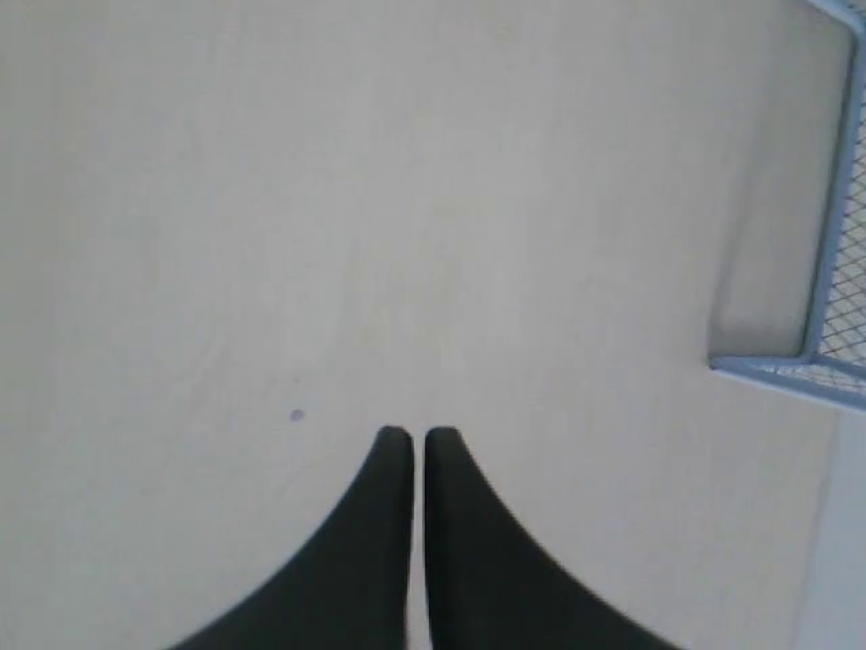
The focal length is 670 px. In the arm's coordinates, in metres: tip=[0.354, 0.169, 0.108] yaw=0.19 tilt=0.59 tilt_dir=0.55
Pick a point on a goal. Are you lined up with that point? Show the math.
Goal: pixel (845, 313)
Where the gripper would land: (235, 345)
Gap right in the image ≈ 0.348 m
Gap up in the image ≈ -0.015 m (measured parallel to the ground, though from here the point appears above the landing spot)
Image right, in the arm's axes = (cos(yaw), sin(yaw)) = (cos(0.19), sin(0.19)) = (0.982, 0.189)
Image up, in the arm's axes = (-sin(yaw), cos(yaw)) = (-0.189, 0.982)
Move = gap right * image right + gap up * image up = 0.348 * (0.982, 0.189) + (-0.015) * (-0.189, 0.982) = (0.345, 0.051) m
Goal = tip + move = (0.354, 0.169) + (0.345, 0.051) = (0.699, 0.220) m
Length of the move = sqrt(0.345^2 + 0.051^2) = 0.349 m
Lined up (within 0.02 m)? 0.349 >= 0.02, so no
